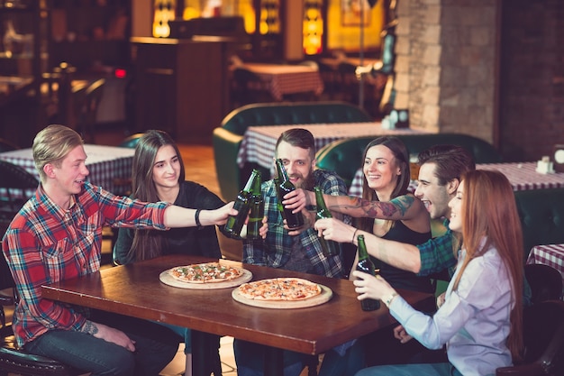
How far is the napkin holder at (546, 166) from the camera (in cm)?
575.0
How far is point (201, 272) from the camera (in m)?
3.463
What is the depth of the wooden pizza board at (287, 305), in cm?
310.2
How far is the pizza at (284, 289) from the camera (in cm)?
322.5
